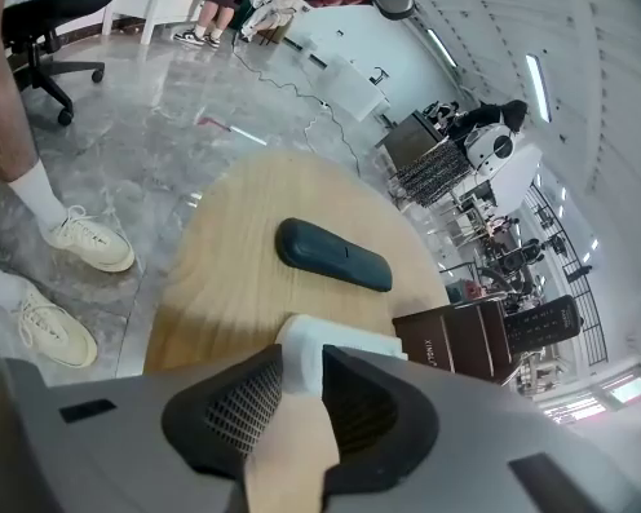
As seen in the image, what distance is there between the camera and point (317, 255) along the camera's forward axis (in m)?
0.164

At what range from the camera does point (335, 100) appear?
2.469 meters

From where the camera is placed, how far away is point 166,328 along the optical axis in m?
0.083

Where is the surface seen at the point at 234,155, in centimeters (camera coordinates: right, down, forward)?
(-38.6, -46.1, 77.1)

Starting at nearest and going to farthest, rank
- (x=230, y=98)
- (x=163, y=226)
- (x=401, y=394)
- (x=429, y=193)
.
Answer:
(x=401, y=394)
(x=163, y=226)
(x=230, y=98)
(x=429, y=193)

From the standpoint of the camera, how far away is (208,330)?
0.325 feet

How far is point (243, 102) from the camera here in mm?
993

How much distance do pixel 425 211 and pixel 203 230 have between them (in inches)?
127.12

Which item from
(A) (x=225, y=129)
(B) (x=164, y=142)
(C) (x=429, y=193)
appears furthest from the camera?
(C) (x=429, y=193)

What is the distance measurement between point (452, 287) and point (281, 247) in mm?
1436

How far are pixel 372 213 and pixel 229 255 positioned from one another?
24.3 centimetres

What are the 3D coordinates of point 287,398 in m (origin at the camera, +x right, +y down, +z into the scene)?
(-0.020, 0.094, 0.112)

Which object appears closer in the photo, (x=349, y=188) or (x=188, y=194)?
(x=349, y=188)

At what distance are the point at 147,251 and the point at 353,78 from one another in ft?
10.792

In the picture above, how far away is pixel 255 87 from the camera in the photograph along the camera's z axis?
46.73 inches

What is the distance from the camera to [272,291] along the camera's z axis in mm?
137

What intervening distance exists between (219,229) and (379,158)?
8.872 ft

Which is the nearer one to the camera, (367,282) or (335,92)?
(367,282)

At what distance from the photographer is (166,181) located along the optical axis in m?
0.519

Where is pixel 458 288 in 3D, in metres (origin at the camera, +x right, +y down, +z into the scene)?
(0.923, 0.219, 1.175)

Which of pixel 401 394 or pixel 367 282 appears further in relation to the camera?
pixel 367 282

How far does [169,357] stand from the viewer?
0.079m

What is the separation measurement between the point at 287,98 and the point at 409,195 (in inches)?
56.81
